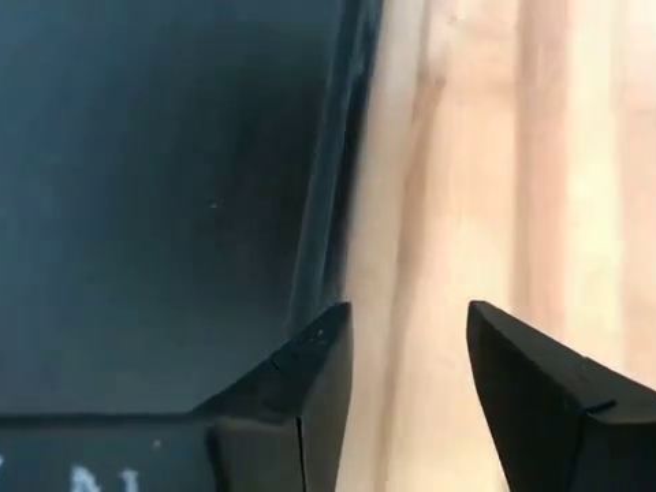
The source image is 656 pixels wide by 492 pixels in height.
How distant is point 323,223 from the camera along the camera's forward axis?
0.184 meters

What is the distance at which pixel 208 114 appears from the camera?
204 mm

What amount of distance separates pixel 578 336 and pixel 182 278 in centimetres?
15.8

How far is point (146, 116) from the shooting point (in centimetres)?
20.6

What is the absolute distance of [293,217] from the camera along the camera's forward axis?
186mm

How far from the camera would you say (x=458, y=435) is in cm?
15.7

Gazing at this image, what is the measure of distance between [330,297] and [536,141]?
0.368 ft

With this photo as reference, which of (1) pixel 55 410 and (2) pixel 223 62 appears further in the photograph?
(2) pixel 223 62

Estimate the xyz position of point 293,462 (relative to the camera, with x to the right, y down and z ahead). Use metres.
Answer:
(-0.004, 0.027, 0.055)

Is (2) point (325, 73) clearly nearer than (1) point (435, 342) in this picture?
No

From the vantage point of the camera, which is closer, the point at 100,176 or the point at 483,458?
the point at 483,458

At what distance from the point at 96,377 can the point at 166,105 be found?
0.389ft

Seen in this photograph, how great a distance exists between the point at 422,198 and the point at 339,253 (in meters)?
0.042

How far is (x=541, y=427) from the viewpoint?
67 mm

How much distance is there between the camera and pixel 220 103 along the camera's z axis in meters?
0.205

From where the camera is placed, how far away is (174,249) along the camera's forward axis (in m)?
0.188

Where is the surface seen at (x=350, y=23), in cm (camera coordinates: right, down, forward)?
(1.1, -10.3, 20.5)
